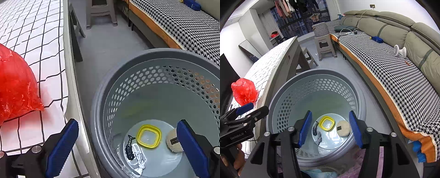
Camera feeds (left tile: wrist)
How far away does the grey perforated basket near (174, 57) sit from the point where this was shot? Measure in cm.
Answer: 25.5 cm.
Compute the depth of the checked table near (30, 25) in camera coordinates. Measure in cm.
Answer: 31.4 cm.
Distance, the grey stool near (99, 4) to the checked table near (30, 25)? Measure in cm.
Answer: 137.4 cm.
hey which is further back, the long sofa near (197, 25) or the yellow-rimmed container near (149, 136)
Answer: The long sofa.
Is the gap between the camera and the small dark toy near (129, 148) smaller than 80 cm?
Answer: Yes.
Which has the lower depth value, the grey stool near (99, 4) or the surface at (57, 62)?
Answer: The surface at (57, 62).
